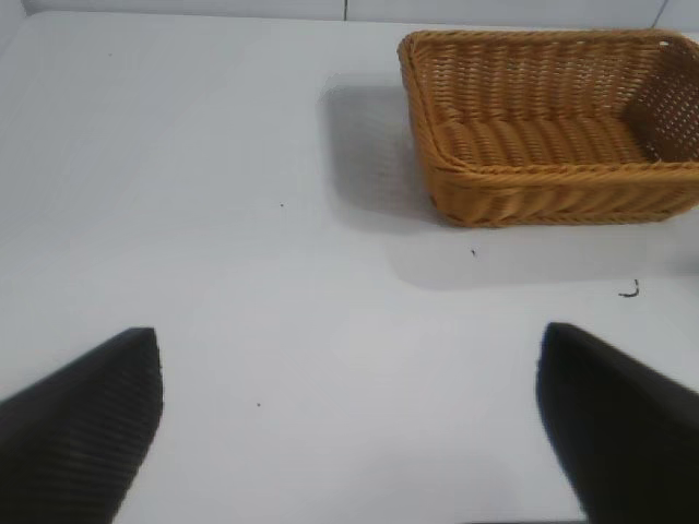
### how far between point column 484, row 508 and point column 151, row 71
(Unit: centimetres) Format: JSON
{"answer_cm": 49.6}

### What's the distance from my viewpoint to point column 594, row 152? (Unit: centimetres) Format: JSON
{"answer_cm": 52.4}

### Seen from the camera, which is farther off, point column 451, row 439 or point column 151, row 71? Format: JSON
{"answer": "point column 151, row 71"}

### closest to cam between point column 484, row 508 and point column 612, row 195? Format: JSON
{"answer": "point column 484, row 508"}

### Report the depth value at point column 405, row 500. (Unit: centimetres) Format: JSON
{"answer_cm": 33.7}

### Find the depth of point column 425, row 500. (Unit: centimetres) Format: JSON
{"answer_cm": 33.7}

